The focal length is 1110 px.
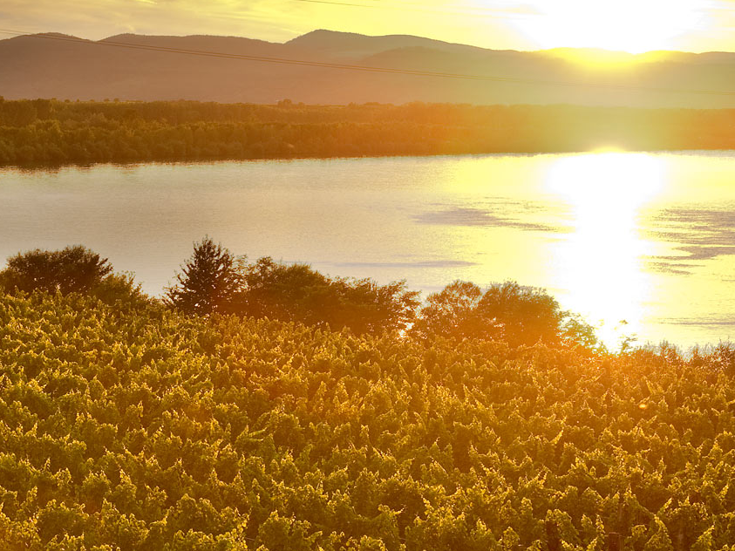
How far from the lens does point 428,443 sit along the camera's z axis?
32834 mm

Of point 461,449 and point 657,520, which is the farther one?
point 461,449

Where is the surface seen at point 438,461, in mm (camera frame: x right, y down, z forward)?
(1918, 5072, 30401)

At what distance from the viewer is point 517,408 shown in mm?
35470

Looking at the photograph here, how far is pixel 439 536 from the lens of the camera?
24.5 metres

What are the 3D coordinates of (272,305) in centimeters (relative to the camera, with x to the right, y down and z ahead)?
(-511, 161, 5886)

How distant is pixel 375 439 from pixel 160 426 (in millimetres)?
6262

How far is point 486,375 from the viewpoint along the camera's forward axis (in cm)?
4111

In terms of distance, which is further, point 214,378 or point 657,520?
point 214,378

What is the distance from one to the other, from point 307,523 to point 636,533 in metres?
7.35

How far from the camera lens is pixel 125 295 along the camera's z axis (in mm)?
58613

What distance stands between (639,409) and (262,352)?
45.7 ft

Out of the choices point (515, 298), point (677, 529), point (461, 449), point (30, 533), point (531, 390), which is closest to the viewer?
point (30, 533)

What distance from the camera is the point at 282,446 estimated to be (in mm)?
31348

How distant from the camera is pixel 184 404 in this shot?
33724mm

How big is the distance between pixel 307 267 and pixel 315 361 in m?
20.6

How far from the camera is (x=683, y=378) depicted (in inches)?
1586

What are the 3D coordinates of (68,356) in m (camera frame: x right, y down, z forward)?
(-11.15, 3.01, 40.50)

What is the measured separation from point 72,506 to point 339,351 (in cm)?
2037

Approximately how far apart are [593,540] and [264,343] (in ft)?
72.9

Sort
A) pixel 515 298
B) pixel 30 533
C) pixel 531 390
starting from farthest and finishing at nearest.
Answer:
pixel 515 298 > pixel 531 390 > pixel 30 533

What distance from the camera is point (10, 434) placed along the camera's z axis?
29277 millimetres
